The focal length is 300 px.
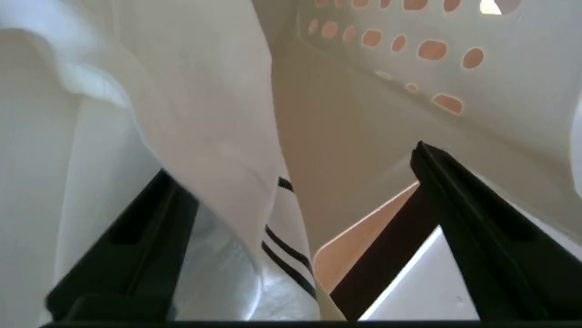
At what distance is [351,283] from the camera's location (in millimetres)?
664

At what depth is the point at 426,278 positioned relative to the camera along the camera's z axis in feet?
1.832

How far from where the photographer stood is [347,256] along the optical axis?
67.7 cm

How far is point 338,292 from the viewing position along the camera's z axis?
2.212 feet

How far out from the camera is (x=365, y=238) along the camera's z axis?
67.3 cm

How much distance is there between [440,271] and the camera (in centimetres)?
54.5

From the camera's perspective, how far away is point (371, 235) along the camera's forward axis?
67.4cm

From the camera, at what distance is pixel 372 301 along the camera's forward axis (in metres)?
0.614

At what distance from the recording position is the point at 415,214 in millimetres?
629
